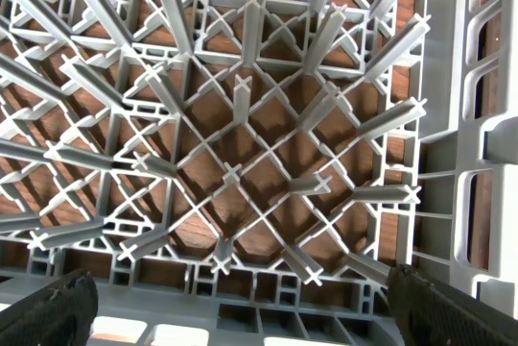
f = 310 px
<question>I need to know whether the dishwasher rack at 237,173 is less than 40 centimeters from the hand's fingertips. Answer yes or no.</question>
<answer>yes</answer>
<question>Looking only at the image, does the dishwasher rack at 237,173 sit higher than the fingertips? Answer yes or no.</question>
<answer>yes</answer>
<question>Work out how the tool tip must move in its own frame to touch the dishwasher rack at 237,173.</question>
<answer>0.1 centimeters left, then 4.3 centimeters down, then 16.4 centimeters forward</answer>
